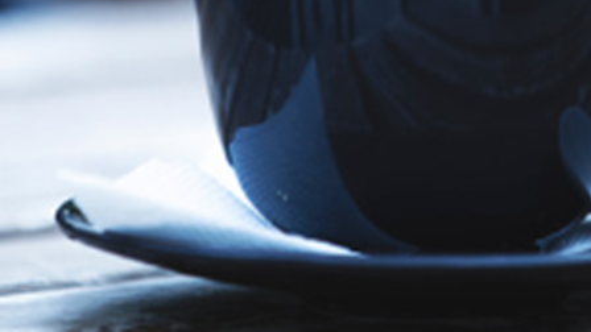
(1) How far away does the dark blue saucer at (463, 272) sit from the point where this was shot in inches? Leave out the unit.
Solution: 14.9
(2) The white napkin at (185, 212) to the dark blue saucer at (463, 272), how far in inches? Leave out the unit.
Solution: 2.4
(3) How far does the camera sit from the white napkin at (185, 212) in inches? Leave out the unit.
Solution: 16.1
